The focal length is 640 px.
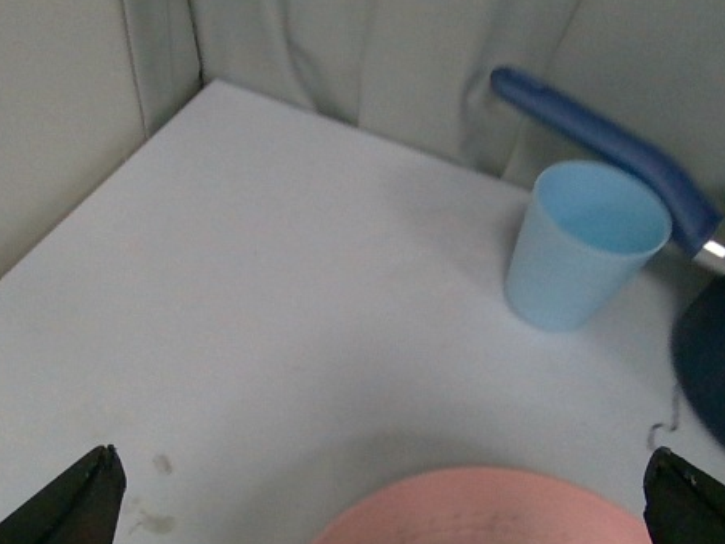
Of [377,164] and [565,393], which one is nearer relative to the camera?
[565,393]

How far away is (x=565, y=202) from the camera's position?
40.0 centimetres

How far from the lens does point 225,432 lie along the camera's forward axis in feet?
1.089

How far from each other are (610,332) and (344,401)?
0.184m

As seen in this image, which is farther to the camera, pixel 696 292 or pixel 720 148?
pixel 696 292

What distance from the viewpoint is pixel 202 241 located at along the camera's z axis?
423 mm

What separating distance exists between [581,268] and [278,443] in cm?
18.8

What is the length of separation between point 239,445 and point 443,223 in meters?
0.221

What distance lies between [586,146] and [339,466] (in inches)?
9.47

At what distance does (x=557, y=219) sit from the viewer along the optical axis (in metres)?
0.406

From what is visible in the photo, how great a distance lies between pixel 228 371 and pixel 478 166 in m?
0.253

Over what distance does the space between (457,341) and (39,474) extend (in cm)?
24.7

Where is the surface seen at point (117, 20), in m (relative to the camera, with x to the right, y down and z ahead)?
(-0.158, -0.162, 0.411)

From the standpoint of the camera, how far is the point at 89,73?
1.320 ft

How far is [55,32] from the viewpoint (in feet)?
1.192

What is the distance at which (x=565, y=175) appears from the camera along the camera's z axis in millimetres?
390

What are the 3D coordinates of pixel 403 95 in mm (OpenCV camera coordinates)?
(28, -126, 472)

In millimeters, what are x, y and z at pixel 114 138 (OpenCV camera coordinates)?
(-177, -95, 451)

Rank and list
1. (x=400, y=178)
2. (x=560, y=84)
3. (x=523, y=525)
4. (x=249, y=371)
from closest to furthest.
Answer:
(x=523, y=525) → (x=249, y=371) → (x=560, y=84) → (x=400, y=178)

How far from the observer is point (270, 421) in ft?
1.118

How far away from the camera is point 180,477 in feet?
1.019

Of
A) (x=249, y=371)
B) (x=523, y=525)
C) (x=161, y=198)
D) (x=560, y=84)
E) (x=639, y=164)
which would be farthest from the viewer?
(x=161, y=198)
